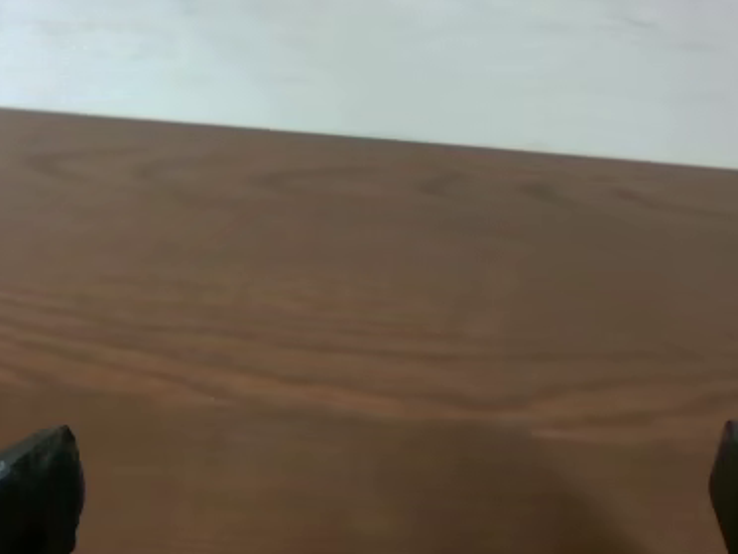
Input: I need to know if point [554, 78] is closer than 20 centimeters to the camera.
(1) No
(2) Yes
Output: 1
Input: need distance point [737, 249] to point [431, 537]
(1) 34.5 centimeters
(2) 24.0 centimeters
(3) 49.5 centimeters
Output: 1
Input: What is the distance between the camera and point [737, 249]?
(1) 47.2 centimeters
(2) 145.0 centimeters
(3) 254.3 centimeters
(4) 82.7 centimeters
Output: 1
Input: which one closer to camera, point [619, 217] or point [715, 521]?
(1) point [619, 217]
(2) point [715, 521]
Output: 2
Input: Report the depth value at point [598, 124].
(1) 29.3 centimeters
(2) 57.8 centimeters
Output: 2
